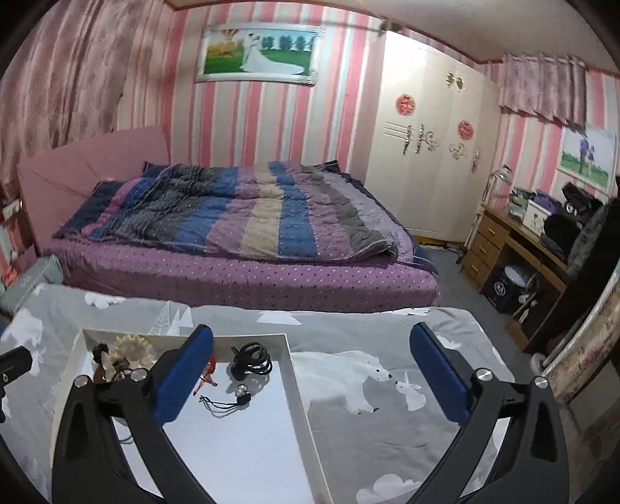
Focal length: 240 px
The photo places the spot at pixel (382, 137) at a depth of 2.0 m.
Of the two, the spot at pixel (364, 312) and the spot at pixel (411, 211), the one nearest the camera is the spot at pixel (364, 312).
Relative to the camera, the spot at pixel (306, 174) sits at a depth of 2.1 m.
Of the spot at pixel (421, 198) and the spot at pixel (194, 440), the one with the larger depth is the spot at pixel (421, 198).
